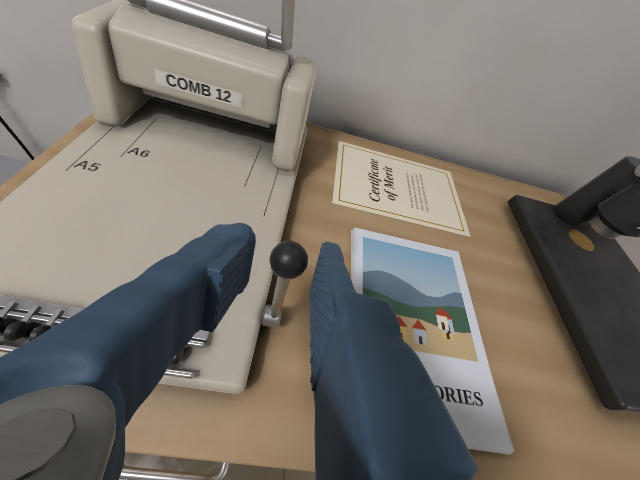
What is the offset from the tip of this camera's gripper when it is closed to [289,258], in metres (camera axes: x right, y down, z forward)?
(-0.013, -0.005, -0.013)

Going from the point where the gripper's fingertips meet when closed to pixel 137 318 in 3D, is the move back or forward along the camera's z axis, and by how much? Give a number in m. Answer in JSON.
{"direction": "back", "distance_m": 0.085}

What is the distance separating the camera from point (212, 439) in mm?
181

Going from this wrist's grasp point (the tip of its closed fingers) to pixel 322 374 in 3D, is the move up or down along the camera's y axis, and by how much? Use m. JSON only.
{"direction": "down", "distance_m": 0.028}

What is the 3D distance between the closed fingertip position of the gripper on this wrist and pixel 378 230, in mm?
208

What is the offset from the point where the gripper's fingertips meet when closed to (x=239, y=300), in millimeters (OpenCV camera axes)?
(-65, 36, 71)

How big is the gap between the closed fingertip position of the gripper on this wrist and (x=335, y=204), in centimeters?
21.0

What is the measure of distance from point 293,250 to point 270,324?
0.353ft

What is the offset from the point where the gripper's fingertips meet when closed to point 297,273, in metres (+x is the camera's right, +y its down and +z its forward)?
(-0.009, 0.003, -0.008)

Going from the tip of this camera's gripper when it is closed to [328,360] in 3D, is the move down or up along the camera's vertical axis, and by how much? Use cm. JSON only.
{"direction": "down", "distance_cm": 2.2}

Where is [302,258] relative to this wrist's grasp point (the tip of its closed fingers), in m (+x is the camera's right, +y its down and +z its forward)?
(-0.006, -0.005, -0.009)

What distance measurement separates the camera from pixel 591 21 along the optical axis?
0.32 m

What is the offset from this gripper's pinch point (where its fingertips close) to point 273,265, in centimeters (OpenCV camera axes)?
(-2.2, -0.1, -0.9)

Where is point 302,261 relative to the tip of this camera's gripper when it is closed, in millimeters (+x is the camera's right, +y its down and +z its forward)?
(-6, -3, -9)

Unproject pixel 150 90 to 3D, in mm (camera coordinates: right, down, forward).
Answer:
(-197, -173, 293)

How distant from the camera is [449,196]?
1.355 feet

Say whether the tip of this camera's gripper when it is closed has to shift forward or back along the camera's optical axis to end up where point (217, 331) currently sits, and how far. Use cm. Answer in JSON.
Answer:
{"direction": "forward", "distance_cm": 5.3}

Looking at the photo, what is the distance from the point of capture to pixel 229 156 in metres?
0.31
